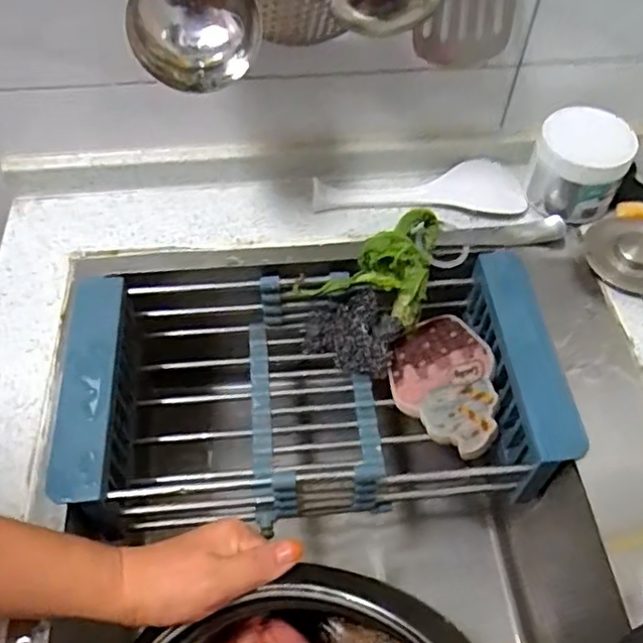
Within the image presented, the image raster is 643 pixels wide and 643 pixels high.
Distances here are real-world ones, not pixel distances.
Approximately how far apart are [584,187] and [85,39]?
0.414m

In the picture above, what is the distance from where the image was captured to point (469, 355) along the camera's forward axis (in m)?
0.539

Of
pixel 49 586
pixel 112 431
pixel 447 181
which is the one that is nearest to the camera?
pixel 49 586

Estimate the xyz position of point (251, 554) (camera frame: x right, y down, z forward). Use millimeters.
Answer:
(-43, 142, 386)

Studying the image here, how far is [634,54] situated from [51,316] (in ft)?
1.770

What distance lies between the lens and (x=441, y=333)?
0.555 m

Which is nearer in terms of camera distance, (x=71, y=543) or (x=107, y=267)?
(x=71, y=543)

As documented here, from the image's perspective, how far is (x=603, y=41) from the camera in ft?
1.771

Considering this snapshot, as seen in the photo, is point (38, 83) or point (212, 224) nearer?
point (38, 83)

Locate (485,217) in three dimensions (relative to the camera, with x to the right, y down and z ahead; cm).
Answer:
(14.9, -9.5, 58.0)

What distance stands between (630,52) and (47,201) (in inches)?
21.02

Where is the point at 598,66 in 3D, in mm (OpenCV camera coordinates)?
(243, -224, 559)

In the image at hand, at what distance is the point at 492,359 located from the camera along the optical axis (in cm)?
53.4

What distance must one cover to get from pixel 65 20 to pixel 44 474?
0.316 metres

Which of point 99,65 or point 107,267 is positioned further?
point 107,267

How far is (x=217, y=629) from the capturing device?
418 mm

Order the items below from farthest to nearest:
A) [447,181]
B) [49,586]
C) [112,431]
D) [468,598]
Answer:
[468,598]
[447,181]
[112,431]
[49,586]

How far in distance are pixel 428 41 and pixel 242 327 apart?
0.292 metres

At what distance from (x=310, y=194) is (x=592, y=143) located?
249 mm

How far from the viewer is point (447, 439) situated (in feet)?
1.715

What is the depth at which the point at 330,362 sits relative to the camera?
57.8cm

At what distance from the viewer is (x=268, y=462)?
52.9 cm

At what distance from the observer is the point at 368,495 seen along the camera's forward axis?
47.5 centimetres
